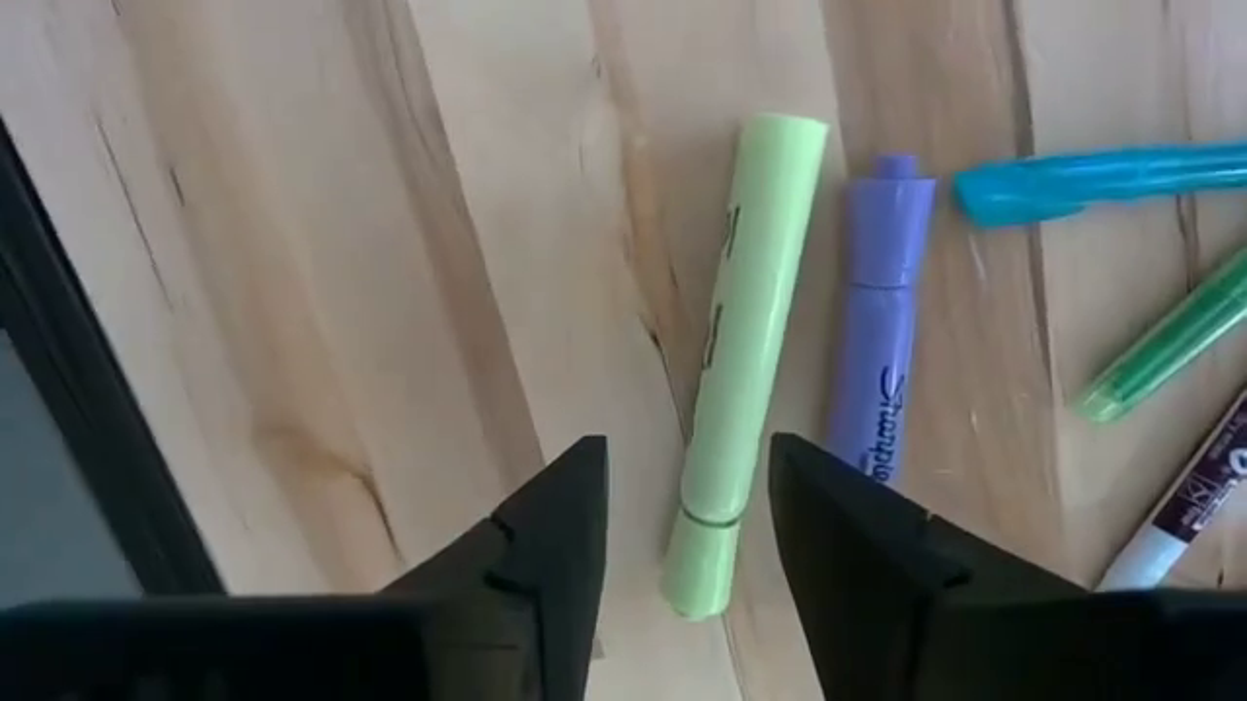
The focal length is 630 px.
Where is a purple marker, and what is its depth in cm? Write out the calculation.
Location: (875, 320)
Opposite edges: (841, 312), (915, 321)
Span in pixels = √((915 − 841)² + (321 − 312)²) = 75 px
True span ≈ 1.6 cm
Depth = focal length × true span ÷ span in pixels = 630 × 1.6 ÷ 75 = 13.4 cm
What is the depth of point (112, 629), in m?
0.04
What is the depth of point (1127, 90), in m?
0.15
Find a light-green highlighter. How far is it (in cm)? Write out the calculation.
Location: (737, 361)
Opposite edges: (681, 614), (787, 115)
Span in pixels = √((787 − 681)² + (614 − 115)²) = 510 px
True span ≈ 12.5 cm
Depth = focal length × true span ÷ span in pixels = 630 × 12.5 ÷ 510 = 15.4 cm
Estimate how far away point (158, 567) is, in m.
0.17
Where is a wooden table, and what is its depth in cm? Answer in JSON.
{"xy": [293, 293], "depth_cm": 14.9}
